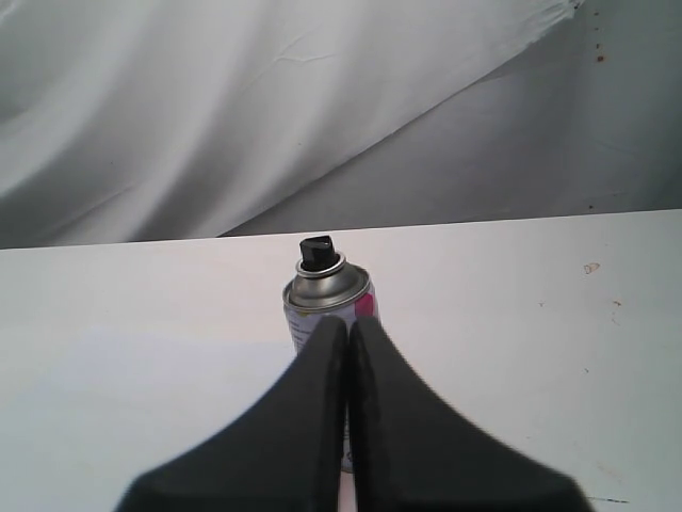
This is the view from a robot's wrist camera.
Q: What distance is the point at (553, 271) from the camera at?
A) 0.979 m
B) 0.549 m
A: B)
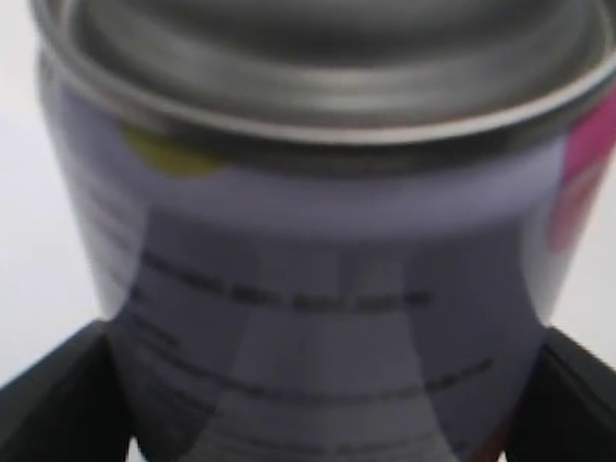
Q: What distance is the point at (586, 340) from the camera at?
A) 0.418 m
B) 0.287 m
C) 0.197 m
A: B)
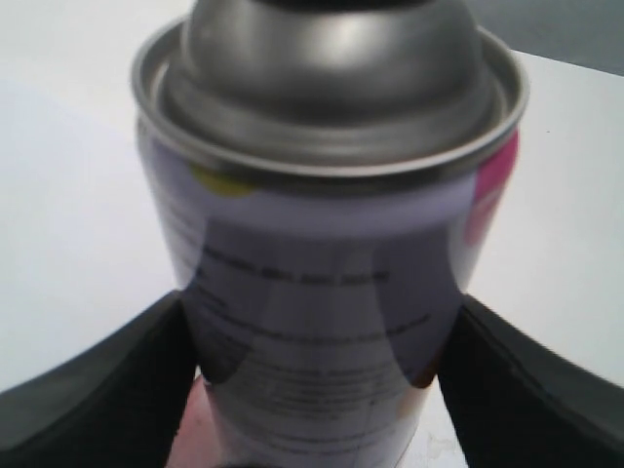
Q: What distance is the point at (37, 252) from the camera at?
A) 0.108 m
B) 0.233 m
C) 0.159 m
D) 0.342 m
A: B)
